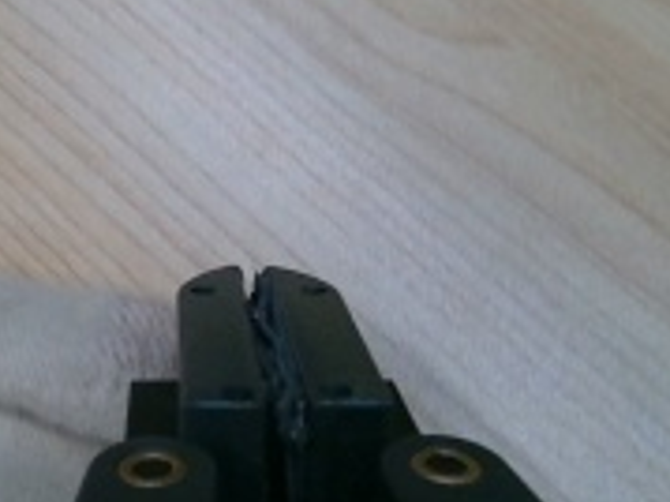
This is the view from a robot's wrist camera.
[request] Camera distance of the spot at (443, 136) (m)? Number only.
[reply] 0.138
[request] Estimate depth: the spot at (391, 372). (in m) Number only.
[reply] 0.123
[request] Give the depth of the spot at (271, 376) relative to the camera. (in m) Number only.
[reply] 0.084
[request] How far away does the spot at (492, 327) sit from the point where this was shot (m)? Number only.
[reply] 0.127
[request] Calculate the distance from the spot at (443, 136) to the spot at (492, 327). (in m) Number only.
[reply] 0.033
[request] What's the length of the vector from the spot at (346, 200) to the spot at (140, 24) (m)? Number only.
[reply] 0.049
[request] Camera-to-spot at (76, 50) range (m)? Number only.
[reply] 0.138
